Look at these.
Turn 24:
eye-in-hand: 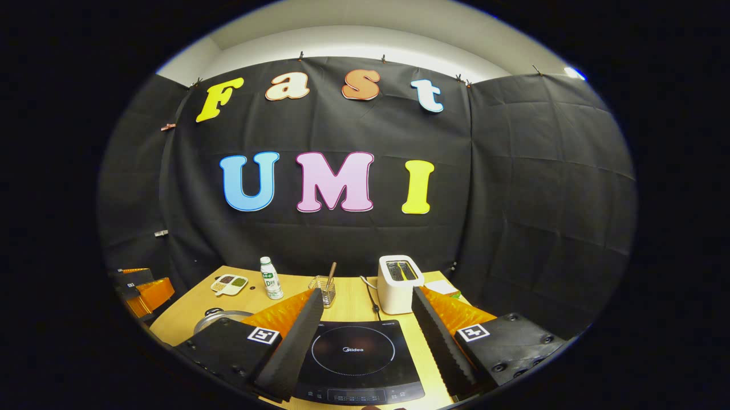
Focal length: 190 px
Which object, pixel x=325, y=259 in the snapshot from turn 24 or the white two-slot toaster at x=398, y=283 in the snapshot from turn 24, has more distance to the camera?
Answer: pixel x=325, y=259 in the snapshot from turn 24
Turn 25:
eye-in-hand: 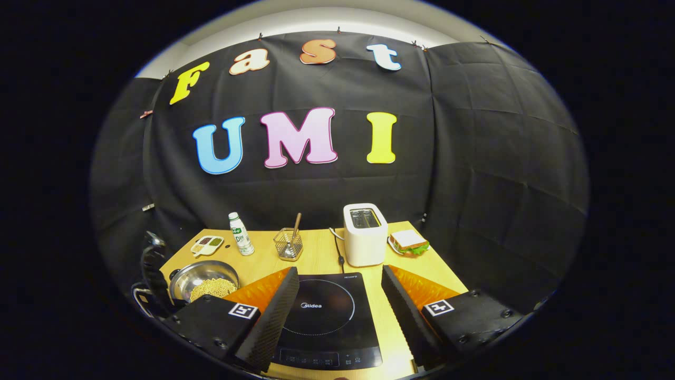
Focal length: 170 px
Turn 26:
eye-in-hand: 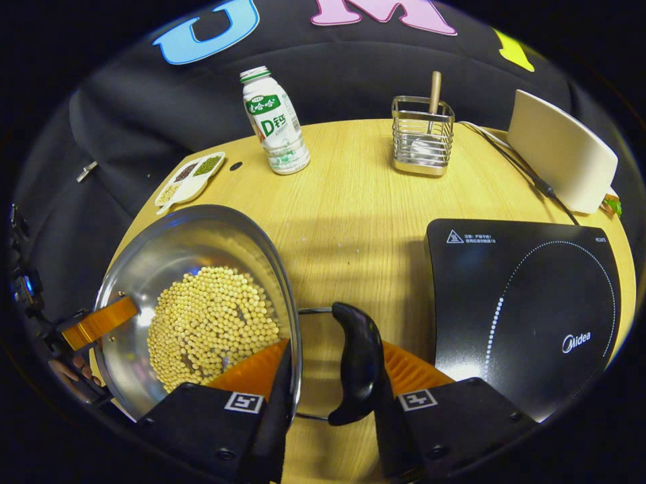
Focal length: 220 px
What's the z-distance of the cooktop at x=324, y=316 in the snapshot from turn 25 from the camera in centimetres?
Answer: Maybe 28.7 centimeters.
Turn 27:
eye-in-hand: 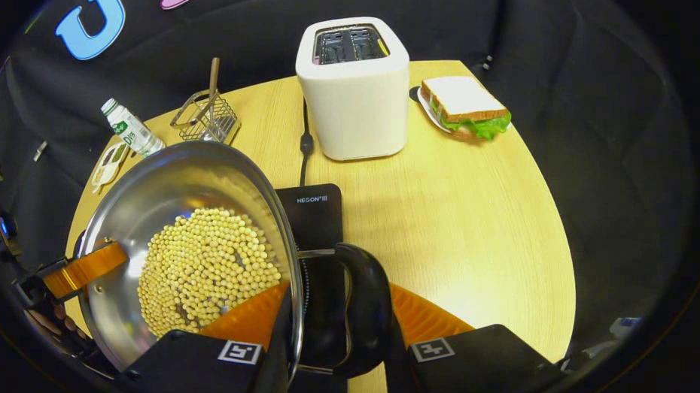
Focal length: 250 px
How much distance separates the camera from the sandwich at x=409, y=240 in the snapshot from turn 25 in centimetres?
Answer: Depth: 56.4 centimeters.
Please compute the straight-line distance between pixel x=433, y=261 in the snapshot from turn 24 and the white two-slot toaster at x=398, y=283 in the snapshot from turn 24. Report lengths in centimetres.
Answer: I'd say 65.0 centimeters.
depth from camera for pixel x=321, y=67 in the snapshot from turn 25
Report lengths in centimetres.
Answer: Looks like 69.1 centimeters.
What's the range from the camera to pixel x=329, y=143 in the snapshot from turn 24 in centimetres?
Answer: The camera is 83.9 centimeters from pixel x=329, y=143 in the snapshot from turn 24.
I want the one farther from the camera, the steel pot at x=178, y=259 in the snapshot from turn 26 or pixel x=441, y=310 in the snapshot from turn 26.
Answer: Probably the steel pot at x=178, y=259 in the snapshot from turn 26.
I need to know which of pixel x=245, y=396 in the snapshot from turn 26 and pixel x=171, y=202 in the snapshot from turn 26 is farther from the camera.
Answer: I think pixel x=171, y=202 in the snapshot from turn 26.
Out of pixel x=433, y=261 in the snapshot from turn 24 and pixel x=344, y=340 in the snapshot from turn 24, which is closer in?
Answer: pixel x=344, y=340 in the snapshot from turn 24
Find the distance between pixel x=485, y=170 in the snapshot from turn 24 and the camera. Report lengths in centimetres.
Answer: I'd say 92.2 centimeters.
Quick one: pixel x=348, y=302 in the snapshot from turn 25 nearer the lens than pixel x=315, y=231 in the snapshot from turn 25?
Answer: yes
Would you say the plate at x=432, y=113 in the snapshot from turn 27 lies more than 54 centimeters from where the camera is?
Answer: no
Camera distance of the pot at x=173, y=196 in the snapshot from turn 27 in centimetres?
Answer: That's 20.7 centimeters.
